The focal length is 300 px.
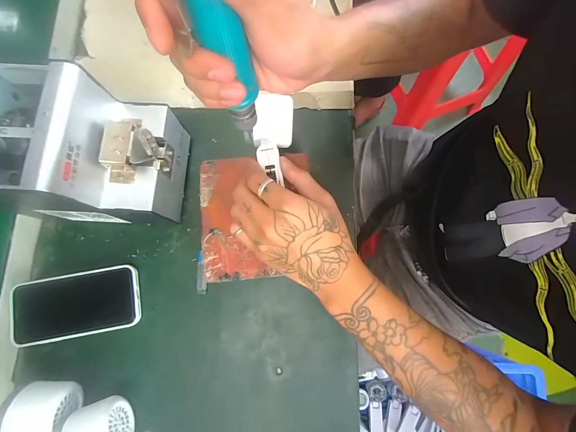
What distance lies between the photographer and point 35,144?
262 mm

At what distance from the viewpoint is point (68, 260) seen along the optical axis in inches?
15.00

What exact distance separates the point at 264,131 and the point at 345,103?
0.14 metres

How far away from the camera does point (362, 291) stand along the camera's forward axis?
27.2 cm

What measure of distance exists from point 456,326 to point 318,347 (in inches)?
10.52

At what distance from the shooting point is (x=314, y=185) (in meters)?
0.30

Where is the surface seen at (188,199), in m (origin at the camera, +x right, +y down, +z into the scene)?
(-0.132, -0.021, 0.397)

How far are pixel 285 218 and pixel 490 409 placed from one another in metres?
0.24

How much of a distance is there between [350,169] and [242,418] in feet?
1.14

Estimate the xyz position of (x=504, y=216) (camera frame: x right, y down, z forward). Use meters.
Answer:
(0.191, 0.001, 0.255)

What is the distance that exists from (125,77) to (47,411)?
1.382 feet

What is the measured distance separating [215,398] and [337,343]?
0.516ft

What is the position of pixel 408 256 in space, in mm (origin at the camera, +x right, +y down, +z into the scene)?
(208, 70, 503)

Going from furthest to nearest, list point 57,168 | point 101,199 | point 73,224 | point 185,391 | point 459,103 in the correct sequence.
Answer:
point 459,103
point 73,224
point 185,391
point 101,199
point 57,168

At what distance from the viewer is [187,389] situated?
0.35 m

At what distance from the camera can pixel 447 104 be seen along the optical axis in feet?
3.35

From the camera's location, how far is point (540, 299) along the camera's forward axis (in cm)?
22.7

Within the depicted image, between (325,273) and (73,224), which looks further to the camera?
(73,224)

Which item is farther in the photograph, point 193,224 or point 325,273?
point 193,224

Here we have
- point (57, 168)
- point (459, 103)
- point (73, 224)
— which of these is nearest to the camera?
point (57, 168)

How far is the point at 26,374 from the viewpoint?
0.35 metres

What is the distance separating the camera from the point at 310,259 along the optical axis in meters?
0.27
